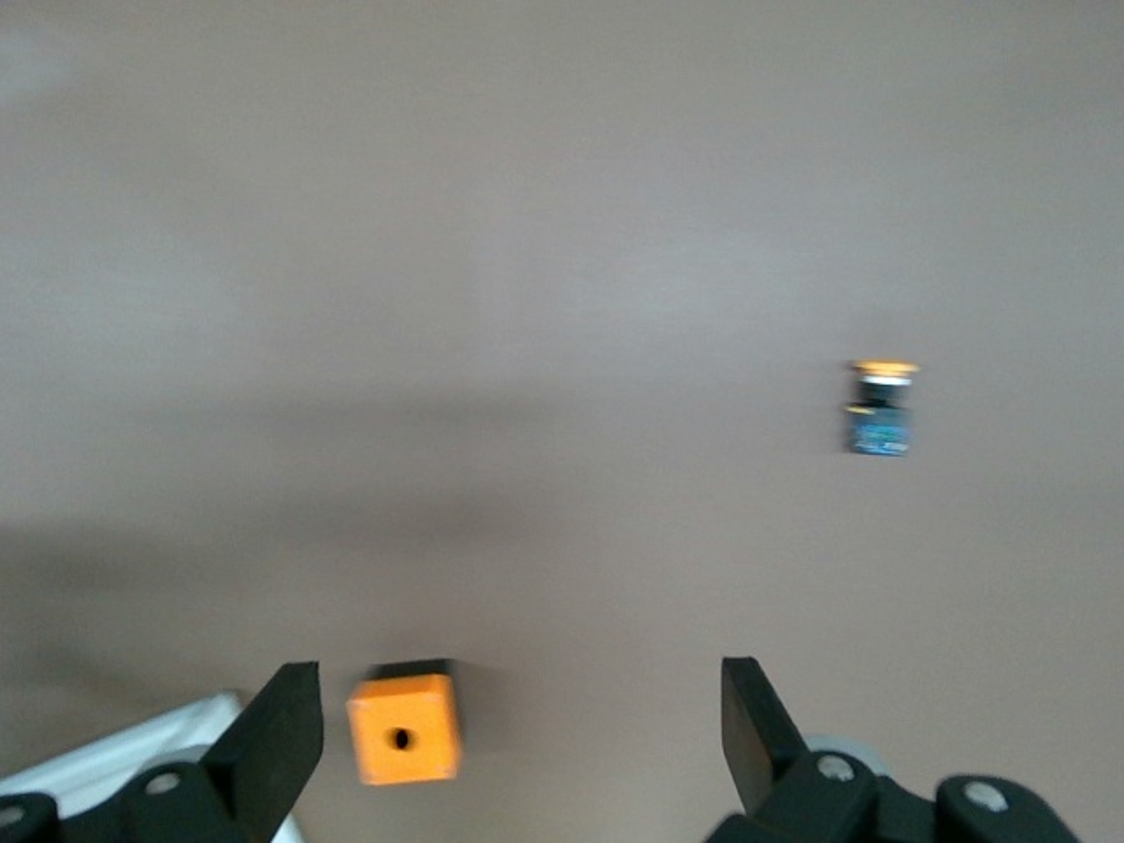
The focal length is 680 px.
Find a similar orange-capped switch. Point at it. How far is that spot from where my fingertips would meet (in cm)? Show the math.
Where the fingertips would meet: pixel (521, 671), depth ≈ 16.4 cm
Similar orange-capped switch: pixel (404, 710), depth ≈ 55.8 cm
Ahead = object depth - fingertip depth = 55.8 - 16.4 = 39.4 cm
Right of the fingertips ≈ -12.2 cm
Down from the fingertips ≈ 17.6 cm
Distance = √(ahead² + right² + down²) = √(39.4² + (-12.2)² + 17.6²) = 44.8 cm
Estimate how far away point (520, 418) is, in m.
0.588
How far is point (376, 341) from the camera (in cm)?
58.2
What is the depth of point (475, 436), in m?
0.591
